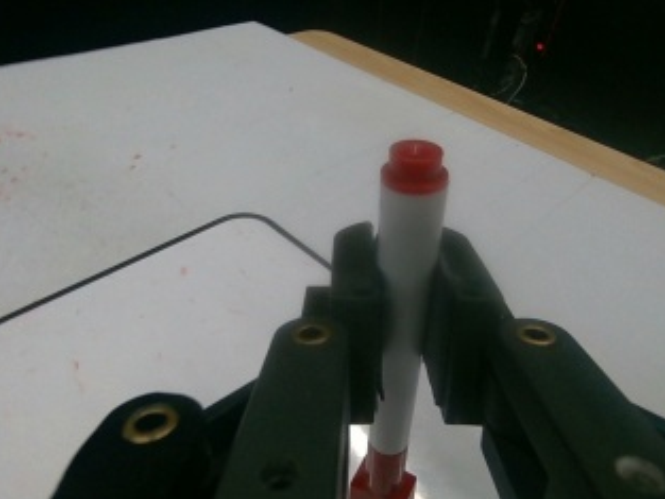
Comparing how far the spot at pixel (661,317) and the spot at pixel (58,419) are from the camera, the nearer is the spot at pixel (58,419).
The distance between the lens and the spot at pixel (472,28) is 1.440 metres.
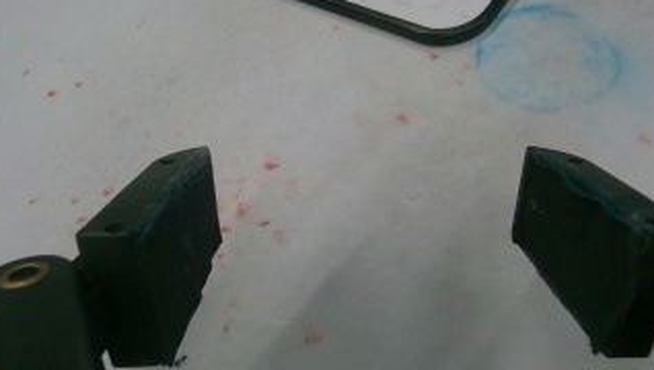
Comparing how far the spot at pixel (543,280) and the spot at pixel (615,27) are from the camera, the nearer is the spot at pixel (543,280).
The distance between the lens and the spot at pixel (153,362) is 0.080 metres.
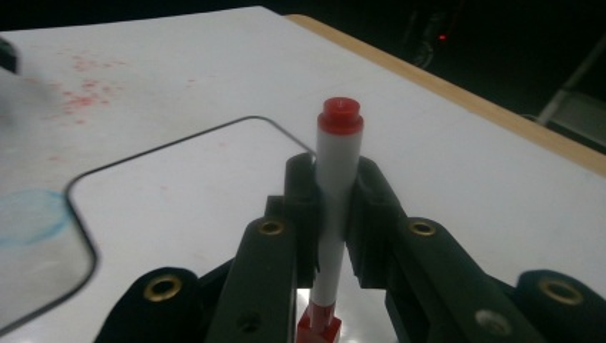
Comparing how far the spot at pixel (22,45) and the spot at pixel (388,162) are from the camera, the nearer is the spot at pixel (388,162).
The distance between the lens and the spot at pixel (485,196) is 0.243 metres.
